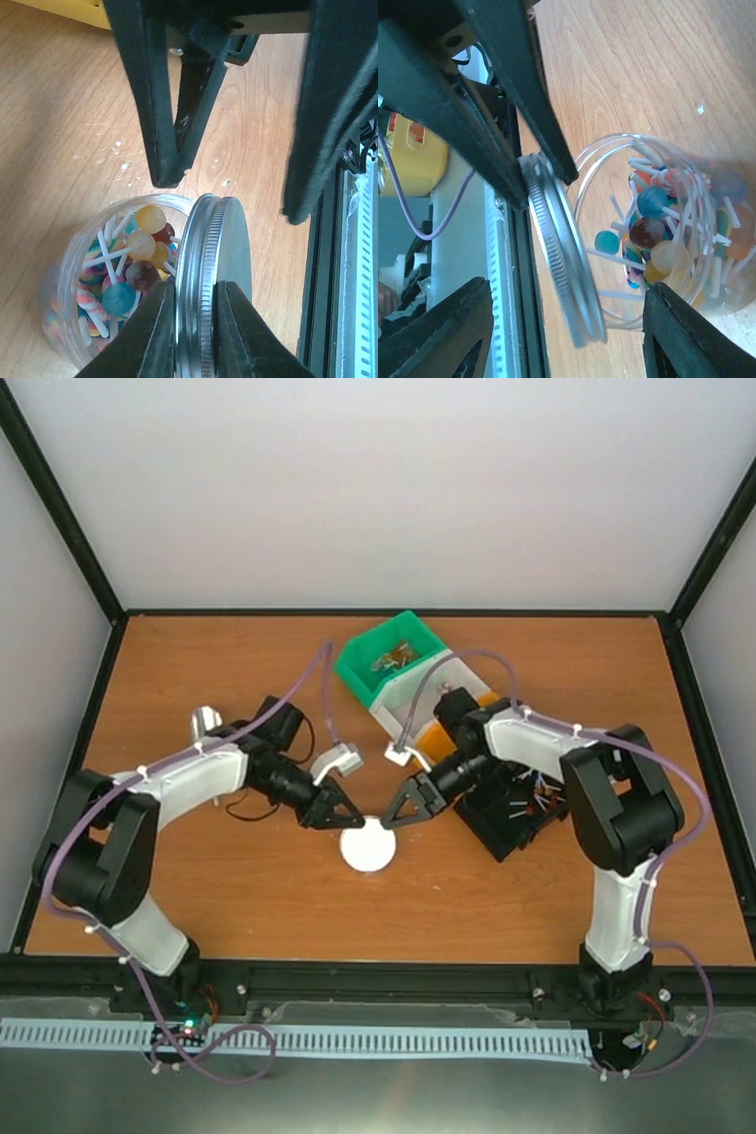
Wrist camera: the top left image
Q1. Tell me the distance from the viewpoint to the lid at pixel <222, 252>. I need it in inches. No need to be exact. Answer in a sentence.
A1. The lid at pixel <222, 252> appears at a camera distance of 4 in.

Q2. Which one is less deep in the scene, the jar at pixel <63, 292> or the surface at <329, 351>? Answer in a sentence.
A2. Of the jar at pixel <63, 292> and the surface at <329, 351>, the one in front from the camera's view is the jar at pixel <63, 292>.

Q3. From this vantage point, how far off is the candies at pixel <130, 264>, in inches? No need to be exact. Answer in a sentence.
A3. The distance between the lens and the candies at pixel <130, 264> is 5 in.

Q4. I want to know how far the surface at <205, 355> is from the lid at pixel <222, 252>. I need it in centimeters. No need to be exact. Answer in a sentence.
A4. The 3D distance between the surface at <205, 355> and the lid at pixel <222, 252> comes to 3 cm.

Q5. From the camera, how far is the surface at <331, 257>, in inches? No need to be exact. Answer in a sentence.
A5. The surface at <331, 257> is at a depth of 13 in.

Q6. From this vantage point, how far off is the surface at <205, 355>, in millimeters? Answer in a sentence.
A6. The camera is separated from the surface at <205, 355> by 85 mm.

